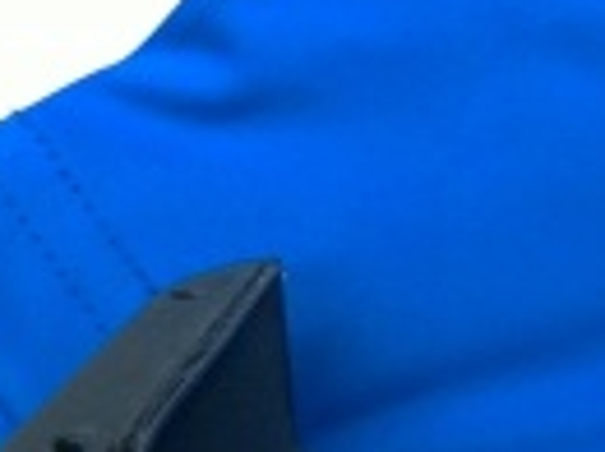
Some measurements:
> From this vantage point, how far off is the sleeve at pixel (256, 186) in cm?
The sleeve at pixel (256, 186) sits 10.8 centimeters from the camera.
> Say whether the spot at (344, 403) is located less than 15 centimeters from the camera that shot this.
yep
> From the camera's point of view, is the spot at (598, 62) or the spot at (154, 311) farther away?
Comparing the spot at (598, 62) and the spot at (154, 311), the more distant object is the spot at (598, 62).
> Kindly provide the distance between the sleeve at pixel (256, 186) and the spot at (547, 445). Measure in cm.
Between the sleeve at pixel (256, 186) and the spot at (547, 445), the distance is 4.0 centimeters.
> Depth-wise, which is further back, the spot at (547, 445) or the spot at (53, 16)?
Looking at the spot at (547, 445) and the spot at (53, 16), the one further back is the spot at (53, 16).
> What's the camera's distance to the spot at (542, 357) in cm?
Relative to the camera, the spot at (542, 357) sits at a depth of 9.7 centimeters.
> In three-dimensional space, how far apart are the spot at (154, 311) and the spot at (598, 62) in cm?
A straight line from the spot at (154, 311) to the spot at (598, 62) would be 5.7 centimeters long.
> How far into the scene is the spot at (191, 269), counting from the camera in cm?
The distance from the camera to the spot at (191, 269) is 10.5 centimeters.
